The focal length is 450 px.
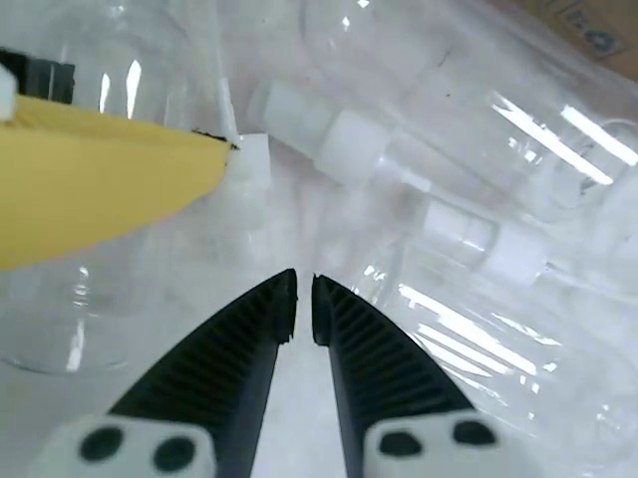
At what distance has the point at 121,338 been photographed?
6.56 inches

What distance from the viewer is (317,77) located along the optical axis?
0.505 feet

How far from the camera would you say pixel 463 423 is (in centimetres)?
8.0

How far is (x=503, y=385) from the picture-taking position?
0.602 feet

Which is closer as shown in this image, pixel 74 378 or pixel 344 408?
pixel 344 408

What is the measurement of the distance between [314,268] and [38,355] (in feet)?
0.34

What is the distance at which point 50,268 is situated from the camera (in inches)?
6.19

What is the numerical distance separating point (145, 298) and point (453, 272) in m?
0.12

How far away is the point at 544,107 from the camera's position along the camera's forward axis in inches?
6.59

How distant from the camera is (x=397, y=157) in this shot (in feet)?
0.53

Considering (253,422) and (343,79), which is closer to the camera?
(253,422)

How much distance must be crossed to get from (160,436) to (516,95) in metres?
0.16

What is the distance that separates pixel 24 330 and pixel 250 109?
112 millimetres

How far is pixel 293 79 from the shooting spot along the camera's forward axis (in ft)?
0.50

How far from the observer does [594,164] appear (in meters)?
0.17

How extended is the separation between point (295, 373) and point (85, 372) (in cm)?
7.8

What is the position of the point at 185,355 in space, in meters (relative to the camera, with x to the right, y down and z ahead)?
(-0.032, 0.026, 0.101)

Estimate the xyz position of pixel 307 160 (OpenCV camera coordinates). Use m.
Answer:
(-0.007, -0.028, 0.161)

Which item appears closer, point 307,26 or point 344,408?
point 344,408

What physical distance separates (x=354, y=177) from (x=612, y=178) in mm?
103

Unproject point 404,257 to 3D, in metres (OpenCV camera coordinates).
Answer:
(0.029, 0.007, 0.170)
